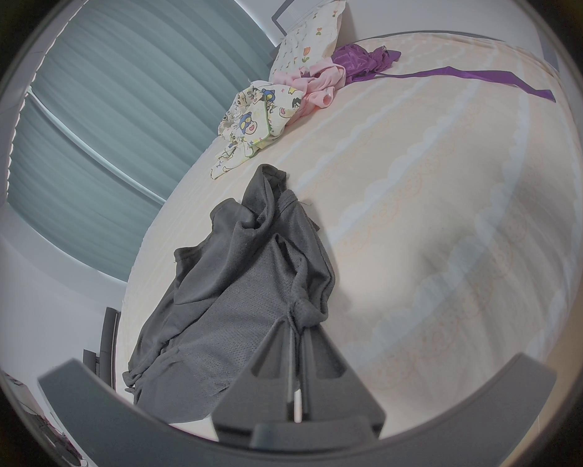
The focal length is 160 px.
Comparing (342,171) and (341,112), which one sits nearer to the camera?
(342,171)

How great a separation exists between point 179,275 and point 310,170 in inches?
8.66

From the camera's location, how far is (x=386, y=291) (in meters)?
0.081

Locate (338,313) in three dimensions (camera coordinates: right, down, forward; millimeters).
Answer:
(29, 49, 91)

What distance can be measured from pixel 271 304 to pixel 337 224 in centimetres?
7.7

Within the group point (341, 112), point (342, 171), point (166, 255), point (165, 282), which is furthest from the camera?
point (166, 255)

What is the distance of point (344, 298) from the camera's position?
0.094 meters

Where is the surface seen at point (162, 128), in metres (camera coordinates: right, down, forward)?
(-1.111, -0.895, 0.990)

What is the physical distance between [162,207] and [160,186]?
0.442 m

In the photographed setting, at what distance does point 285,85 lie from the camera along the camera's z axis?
23.7cm

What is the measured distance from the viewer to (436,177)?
88 mm

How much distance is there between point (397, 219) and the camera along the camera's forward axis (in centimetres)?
9.5

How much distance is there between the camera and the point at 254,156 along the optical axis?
29.7cm

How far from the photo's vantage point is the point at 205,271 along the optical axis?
0.562 ft

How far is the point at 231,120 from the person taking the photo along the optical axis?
0.377 meters

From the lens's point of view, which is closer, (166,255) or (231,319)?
(231,319)

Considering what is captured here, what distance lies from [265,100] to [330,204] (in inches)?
9.62

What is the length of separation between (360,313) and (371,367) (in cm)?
3.1

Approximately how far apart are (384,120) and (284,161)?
138 millimetres

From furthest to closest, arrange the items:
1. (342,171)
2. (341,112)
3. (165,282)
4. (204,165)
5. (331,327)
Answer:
(204,165)
(165,282)
(341,112)
(342,171)
(331,327)

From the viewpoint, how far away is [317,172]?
165mm

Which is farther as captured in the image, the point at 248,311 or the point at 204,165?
the point at 204,165

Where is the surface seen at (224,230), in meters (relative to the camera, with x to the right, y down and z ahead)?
(-0.081, -0.003, 0.187)
